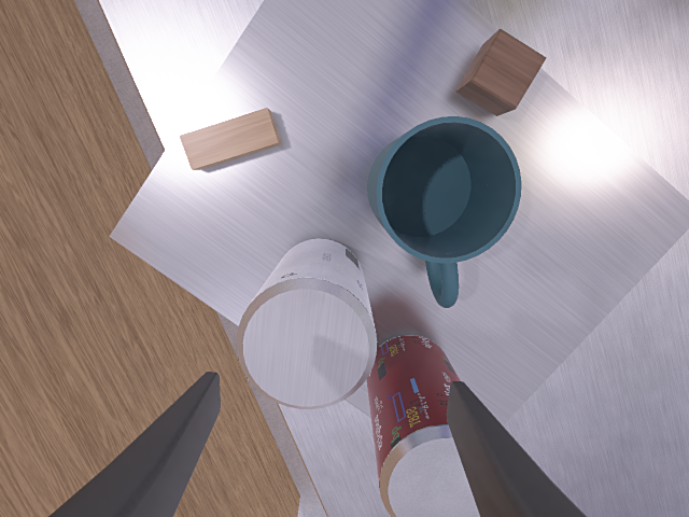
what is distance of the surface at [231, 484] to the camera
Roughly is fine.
Depth: 89 centimeters.

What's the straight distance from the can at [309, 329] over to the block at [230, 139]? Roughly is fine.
It comes to 15 centimeters.

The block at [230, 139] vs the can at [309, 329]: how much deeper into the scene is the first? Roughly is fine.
The gap is 8 centimeters.

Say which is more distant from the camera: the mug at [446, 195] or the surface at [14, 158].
The surface at [14, 158], by depth.

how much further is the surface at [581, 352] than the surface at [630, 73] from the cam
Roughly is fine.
4 centimeters, approximately.

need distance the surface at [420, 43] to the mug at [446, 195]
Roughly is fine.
Best guess: 10 centimeters.

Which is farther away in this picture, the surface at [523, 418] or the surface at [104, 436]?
The surface at [104, 436] is more distant.

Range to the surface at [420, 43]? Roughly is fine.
That's 27 centimeters.

